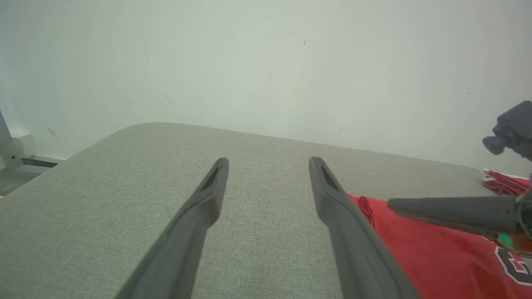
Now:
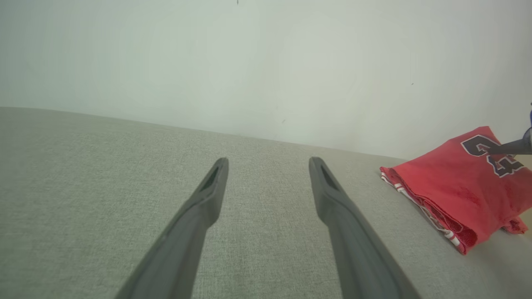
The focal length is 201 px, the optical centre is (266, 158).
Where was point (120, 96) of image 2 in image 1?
[219, 115]
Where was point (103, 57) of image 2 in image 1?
[211, 90]
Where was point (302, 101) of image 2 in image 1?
[357, 113]
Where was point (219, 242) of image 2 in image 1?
[301, 194]
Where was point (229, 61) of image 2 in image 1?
[296, 86]
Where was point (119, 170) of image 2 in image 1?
[238, 156]
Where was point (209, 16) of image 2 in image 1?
[283, 55]
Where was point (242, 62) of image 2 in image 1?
[307, 86]
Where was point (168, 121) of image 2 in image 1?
[250, 133]
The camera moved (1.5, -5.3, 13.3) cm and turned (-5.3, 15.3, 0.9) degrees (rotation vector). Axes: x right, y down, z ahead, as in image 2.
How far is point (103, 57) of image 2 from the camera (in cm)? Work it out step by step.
Same point in image 1: (211, 90)
Lens distortion: too large to triangulate
Estimated depth ≈ 41.6 cm
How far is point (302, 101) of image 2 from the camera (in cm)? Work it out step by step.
Same point in image 1: (357, 113)
Lens distortion: small
Without the rotation = (357, 113) rotated by (5.3, -15.3, -0.9) degrees = (299, 96)
Disparity in y = 96 - 101 = -5 px, too small to triangulate
Estimated depth ≈ 57.3 cm
